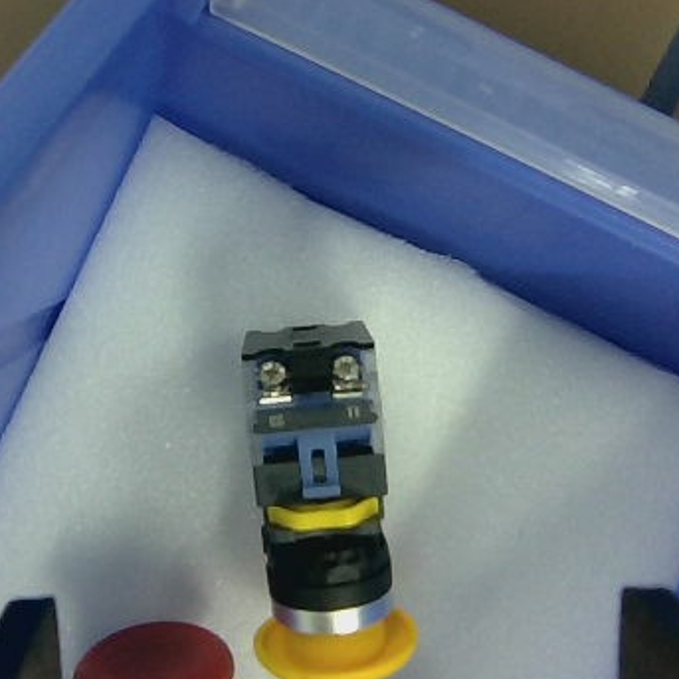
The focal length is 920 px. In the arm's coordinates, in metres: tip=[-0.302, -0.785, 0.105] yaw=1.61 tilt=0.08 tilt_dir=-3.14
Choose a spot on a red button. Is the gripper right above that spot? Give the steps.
Red button: pixel (149, 678)
Going straight down, the gripper lands at: (320, 540)
Error right in the image ~ -0.039 m
Error up in the image ~ -0.035 m
Image right, in the arm's axes = (cos(yaw), sin(yaw)) = (cos(1.61), sin(1.61)) = (-0.039, 0.999)
Image up, in the arm's axes = (-sin(yaw), cos(yaw)) = (-0.999, -0.039)
Move = error right * image right + error up * image up = -0.039 * (-0.039, 0.999) + (-0.035) * (-0.999, -0.039) = (0.036, -0.038) m
Target = tip + move = (-0.302, -0.785) + (0.036, -0.038) = (-0.266, -0.823) m
Distance to move = sqrt(0.036**2 + (-0.038)**2) = 0.052 m
Lined up (within 0.02 m)? 0.052 >= 0.02, so no
